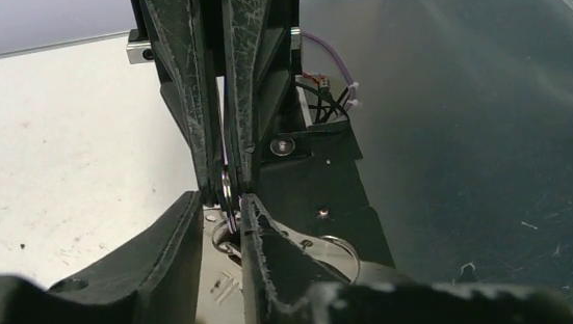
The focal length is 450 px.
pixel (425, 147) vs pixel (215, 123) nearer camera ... Pixel (215, 123).
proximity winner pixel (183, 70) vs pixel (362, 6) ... Pixel (183, 70).
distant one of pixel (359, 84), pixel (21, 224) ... Pixel (359, 84).
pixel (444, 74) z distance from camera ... 64 centimetres.
